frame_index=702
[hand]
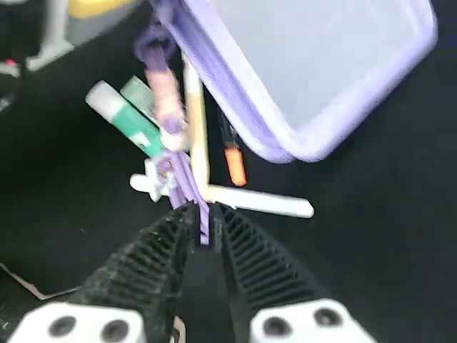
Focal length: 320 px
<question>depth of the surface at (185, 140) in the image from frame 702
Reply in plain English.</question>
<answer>The surface at (185, 140) in the image from frame 702 sits 23.4 cm from the camera.</answer>
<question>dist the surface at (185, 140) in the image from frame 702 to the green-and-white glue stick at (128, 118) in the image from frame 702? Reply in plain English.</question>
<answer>Measured in 3D, the distance from the surface at (185, 140) in the image from frame 702 to the green-and-white glue stick at (128, 118) in the image from frame 702 is 4.2 cm.</answer>
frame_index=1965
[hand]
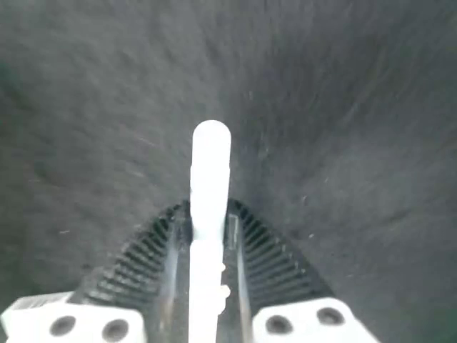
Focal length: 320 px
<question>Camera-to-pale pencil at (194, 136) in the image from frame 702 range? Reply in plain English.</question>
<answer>The z-distance from the camera to the pale pencil at (194, 136) in the image from frame 702 is 23.5 cm.</answer>
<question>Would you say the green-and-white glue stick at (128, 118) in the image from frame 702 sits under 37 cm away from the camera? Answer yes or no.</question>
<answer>Yes.</answer>
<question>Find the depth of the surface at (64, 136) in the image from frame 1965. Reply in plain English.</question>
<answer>The surface at (64, 136) in the image from frame 1965 appears at a camera distance of 16.7 cm.</answer>
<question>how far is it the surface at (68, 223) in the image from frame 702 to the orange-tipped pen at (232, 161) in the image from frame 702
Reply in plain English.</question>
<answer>The segment joining the surface at (68, 223) in the image from frame 702 and the orange-tipped pen at (232, 161) in the image from frame 702 has a length of 13.2 cm.</answer>
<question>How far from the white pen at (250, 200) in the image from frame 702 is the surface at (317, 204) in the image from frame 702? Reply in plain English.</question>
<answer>As the crow flies, the surface at (317, 204) in the image from frame 702 to the white pen at (250, 200) in the image from frame 702 is 5.7 cm.</answer>
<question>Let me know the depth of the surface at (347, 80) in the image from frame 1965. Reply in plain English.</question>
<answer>The surface at (347, 80) in the image from frame 1965 is at a depth of 14.7 cm.</answer>
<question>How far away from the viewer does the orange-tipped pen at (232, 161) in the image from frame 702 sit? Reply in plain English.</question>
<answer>The estimated depth of the orange-tipped pen at (232, 161) in the image from frame 702 from the camera is 25.0 cm.</answer>
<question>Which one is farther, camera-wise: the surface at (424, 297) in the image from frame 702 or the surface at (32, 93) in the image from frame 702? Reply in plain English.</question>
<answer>As for the surface at (424, 297) in the image from frame 702 and the surface at (32, 93) in the image from frame 702, the farther away is the surface at (424, 297) in the image from frame 702.</answer>
